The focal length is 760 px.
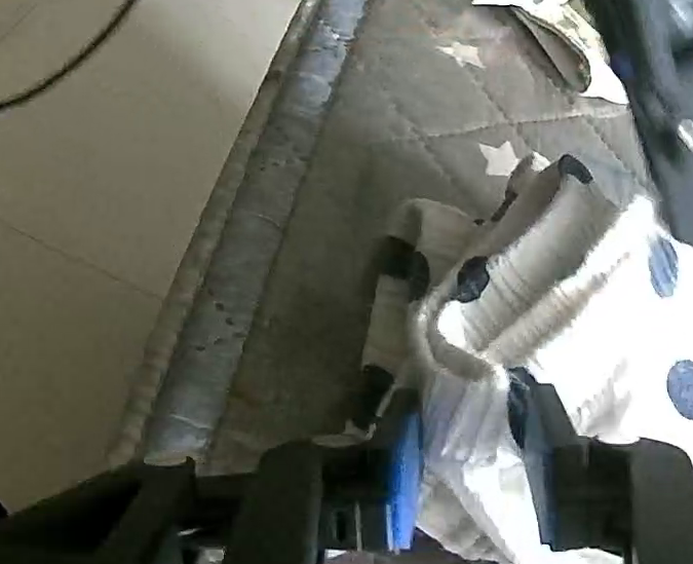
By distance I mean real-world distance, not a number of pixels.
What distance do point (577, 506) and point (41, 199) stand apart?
1115mm

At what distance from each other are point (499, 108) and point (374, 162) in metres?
0.082

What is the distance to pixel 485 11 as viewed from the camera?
1.194 ft

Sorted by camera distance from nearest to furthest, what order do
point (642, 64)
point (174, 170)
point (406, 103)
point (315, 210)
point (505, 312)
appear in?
1. point (642, 64)
2. point (505, 312)
3. point (315, 210)
4. point (406, 103)
5. point (174, 170)

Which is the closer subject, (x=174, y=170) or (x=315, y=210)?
(x=315, y=210)

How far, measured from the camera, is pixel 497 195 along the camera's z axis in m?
0.279

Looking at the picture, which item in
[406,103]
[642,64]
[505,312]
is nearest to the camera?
[642,64]

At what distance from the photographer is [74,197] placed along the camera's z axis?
3.640ft

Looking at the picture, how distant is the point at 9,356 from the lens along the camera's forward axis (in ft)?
3.045

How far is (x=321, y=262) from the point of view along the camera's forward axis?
0.228 metres

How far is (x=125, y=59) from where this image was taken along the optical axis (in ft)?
4.335

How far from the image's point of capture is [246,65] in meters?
1.443

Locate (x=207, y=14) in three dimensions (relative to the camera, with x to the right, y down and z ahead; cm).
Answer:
(-29.6, -53.6, 148.7)

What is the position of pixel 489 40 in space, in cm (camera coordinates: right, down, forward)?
(6.6, -11.4, 34.6)

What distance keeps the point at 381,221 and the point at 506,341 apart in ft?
0.307

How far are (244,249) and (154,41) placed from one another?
128.4 cm

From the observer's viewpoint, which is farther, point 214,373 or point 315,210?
point 315,210

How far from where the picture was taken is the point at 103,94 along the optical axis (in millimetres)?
1250

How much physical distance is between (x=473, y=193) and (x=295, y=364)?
10.6cm

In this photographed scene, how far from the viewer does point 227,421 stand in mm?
186

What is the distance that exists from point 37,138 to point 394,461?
1.181 m

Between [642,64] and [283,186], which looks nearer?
[642,64]

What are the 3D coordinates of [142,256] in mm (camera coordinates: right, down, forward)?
(-302, -35, 1104)
